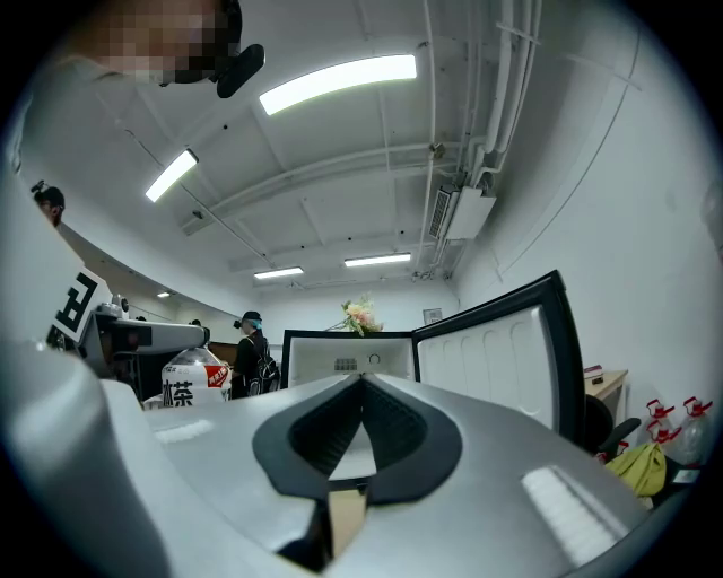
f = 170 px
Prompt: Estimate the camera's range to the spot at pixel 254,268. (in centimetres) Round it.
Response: about 381 cm

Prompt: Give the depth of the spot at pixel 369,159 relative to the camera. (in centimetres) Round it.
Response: about 197 cm

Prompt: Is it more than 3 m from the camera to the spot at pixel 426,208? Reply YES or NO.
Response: NO

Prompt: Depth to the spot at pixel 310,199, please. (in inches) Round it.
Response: about 97 in

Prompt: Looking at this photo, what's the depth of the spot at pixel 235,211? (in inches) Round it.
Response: about 93 in

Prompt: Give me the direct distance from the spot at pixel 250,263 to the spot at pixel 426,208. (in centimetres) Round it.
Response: about 409 cm

